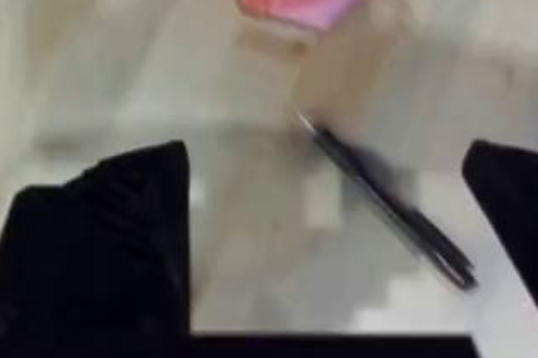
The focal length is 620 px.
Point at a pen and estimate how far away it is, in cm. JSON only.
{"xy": [405, 218], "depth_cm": 36.7}
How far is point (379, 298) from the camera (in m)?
0.367
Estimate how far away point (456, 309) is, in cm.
36.6
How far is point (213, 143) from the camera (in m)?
0.381
